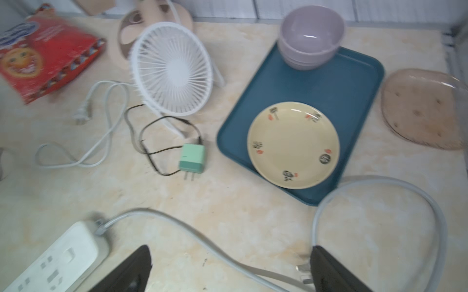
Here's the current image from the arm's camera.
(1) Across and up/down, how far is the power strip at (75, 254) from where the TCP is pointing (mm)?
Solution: 245 to the left, 162 down
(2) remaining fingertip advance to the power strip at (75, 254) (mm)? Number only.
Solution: 96
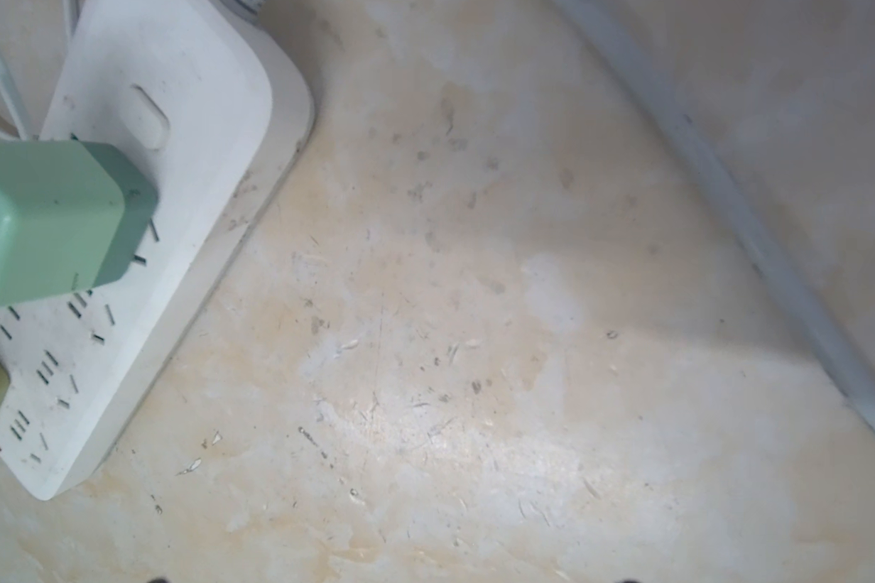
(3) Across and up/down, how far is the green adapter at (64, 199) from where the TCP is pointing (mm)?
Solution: 93 to the left, 53 up
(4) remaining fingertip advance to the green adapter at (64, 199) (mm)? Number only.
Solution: 67
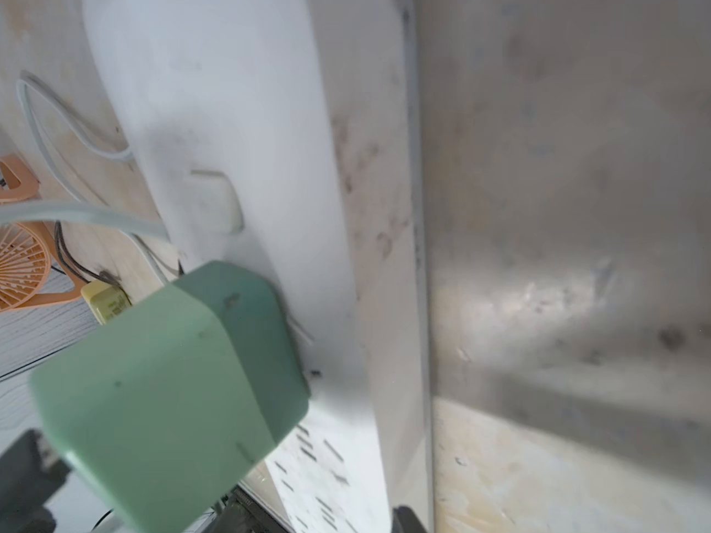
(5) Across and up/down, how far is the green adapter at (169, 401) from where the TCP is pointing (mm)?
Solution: 28 to the left, 41 up
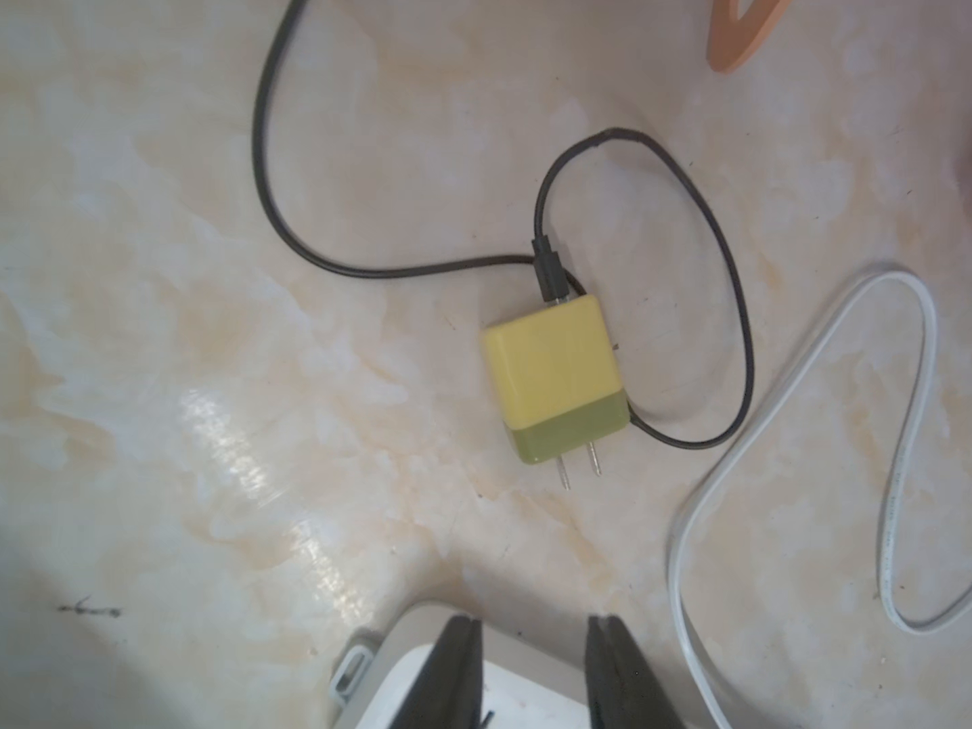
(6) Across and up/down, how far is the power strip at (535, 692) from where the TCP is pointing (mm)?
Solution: 9 to the right, 99 down
